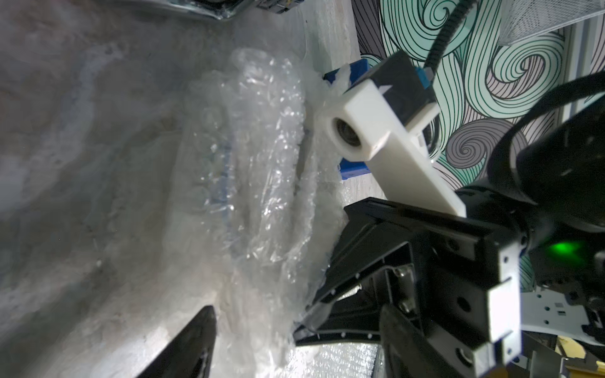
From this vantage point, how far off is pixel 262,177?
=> 87 mm
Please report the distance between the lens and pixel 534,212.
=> 139 mm
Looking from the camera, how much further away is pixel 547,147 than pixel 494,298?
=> 24 mm
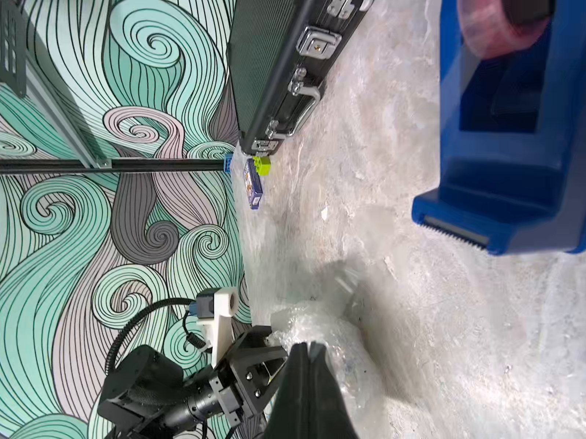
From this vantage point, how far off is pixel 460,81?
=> 108 mm
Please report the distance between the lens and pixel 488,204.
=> 102 mm
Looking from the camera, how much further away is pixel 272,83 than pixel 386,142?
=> 76 mm
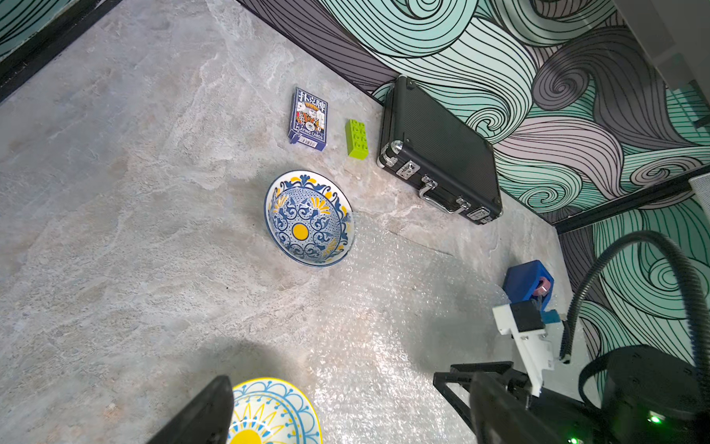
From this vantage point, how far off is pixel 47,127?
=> 266 mm
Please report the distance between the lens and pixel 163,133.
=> 319 mm
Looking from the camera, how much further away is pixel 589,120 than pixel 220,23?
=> 180 mm
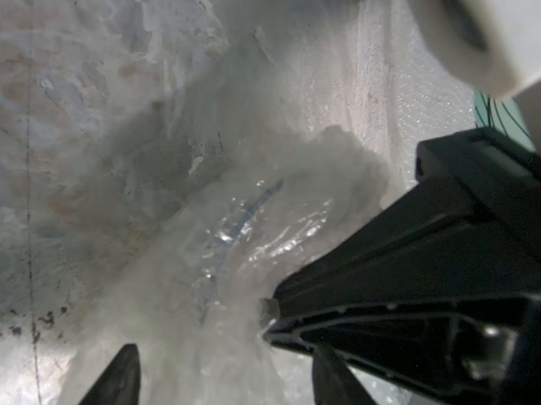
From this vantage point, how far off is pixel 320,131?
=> 220 mm
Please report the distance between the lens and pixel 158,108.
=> 127 mm
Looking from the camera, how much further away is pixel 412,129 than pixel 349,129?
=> 93 mm
